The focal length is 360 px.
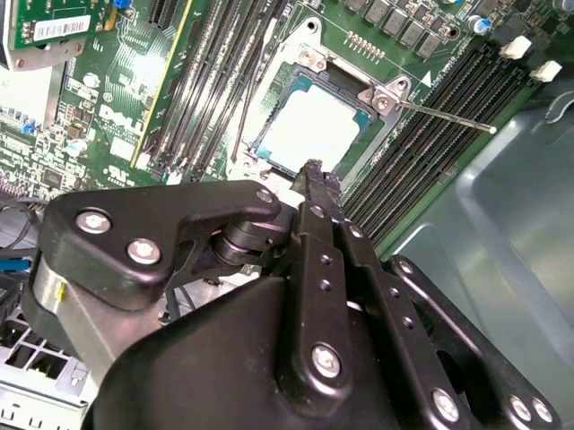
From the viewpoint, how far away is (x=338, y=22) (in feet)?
0.569

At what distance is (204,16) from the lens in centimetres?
17.2

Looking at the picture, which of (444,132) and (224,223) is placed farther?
(444,132)

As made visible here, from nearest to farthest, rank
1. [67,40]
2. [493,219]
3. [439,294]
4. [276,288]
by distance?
[276,288] < [439,294] < [67,40] < [493,219]

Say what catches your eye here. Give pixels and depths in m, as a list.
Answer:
- thin locking lever (444,116): 0.153 m

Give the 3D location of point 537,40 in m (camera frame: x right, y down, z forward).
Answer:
(0.123, -0.084, 0.172)

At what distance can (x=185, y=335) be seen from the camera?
0.062m

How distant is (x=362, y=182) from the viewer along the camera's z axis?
0.716 feet

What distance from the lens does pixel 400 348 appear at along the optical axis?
0.244ft

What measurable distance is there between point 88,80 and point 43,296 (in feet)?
0.532

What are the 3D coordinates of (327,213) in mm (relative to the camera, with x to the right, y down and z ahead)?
(15, 0, 124)

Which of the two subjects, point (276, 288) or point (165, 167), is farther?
point (165, 167)

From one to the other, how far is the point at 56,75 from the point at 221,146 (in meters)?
0.096

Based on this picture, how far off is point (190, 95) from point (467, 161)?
0.538ft

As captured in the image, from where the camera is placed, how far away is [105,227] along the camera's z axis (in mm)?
70

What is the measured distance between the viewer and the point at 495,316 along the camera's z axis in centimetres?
15.2

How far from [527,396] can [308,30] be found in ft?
0.556

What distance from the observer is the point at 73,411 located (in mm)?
240
